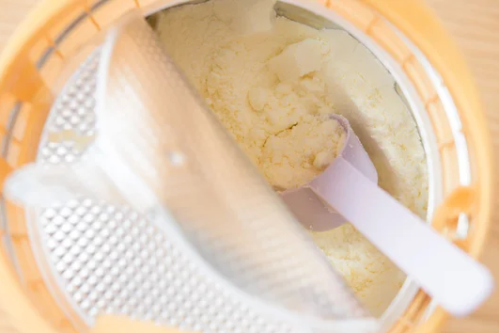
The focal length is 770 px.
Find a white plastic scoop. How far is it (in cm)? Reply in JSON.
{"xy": [389, 228], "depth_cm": 21.6}
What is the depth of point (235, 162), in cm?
22.0
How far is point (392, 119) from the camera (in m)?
0.242
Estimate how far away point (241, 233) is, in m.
0.207
